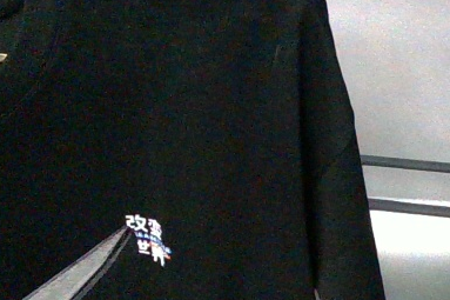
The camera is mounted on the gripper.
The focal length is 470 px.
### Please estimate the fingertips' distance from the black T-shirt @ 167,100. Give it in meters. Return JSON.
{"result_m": 0.19}

